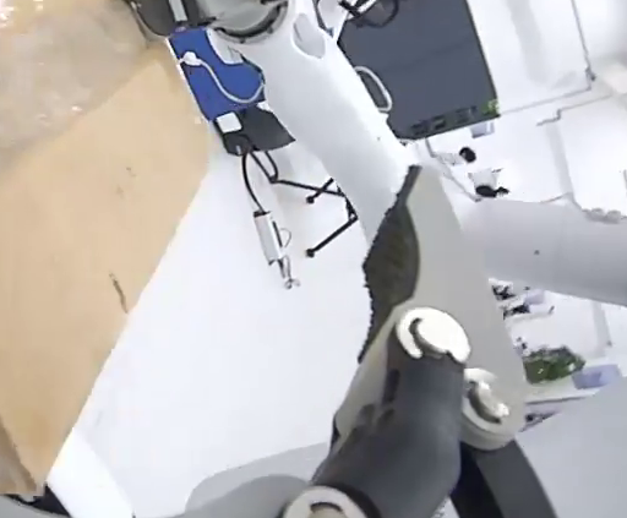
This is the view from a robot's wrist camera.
Depth to the spot at (555, 249), please. Round it. Tell me briefly.
The spot at (555, 249) sits about 69 cm away.
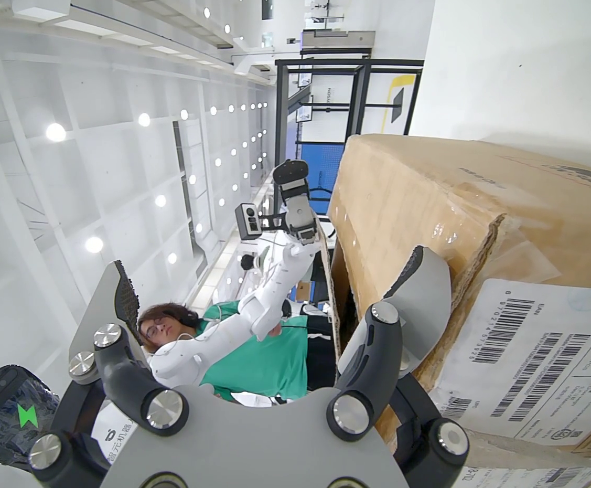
Depth to the spot at (119, 150), please. Round it. Tell me briefly.
The spot at (119, 150) sits about 348 cm away.
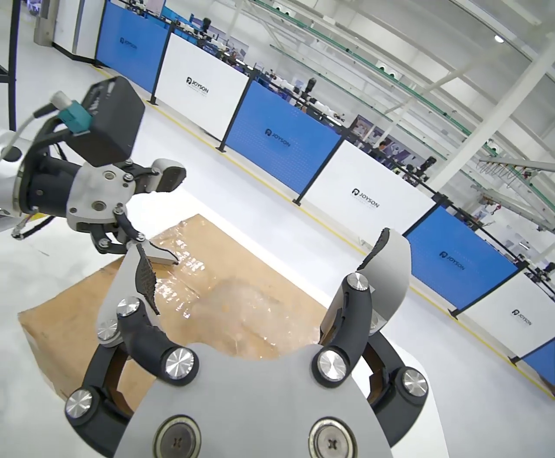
Depth to the spot at (251, 165), please. Round it. Tell me briefly.
The spot at (251, 165) sits about 314 cm away.
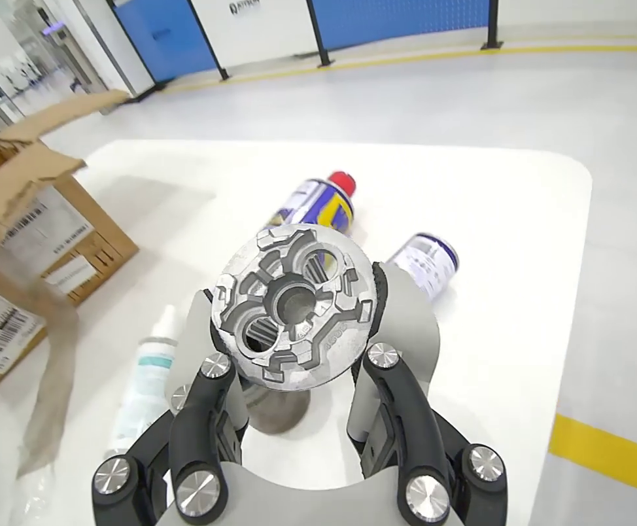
Depth to the spot at (545, 82), please. Round it. Tell me briefly.
The spot at (545, 82) sits about 174 cm away.
